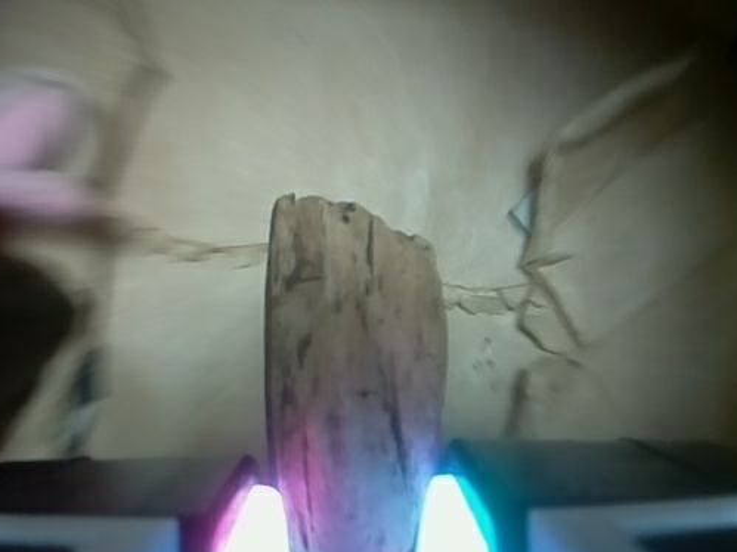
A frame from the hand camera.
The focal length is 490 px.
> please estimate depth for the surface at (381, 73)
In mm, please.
The surface at (381, 73) sits about 115 mm away.
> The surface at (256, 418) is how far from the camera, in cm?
Depth: 10.9 cm.
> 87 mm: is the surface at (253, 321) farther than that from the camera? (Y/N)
Y
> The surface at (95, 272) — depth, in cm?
The surface at (95, 272) sits about 10.5 cm away.
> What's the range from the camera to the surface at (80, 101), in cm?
Approximately 10.5 cm.
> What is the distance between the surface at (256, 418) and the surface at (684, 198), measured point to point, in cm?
They're about 11.5 cm apart.
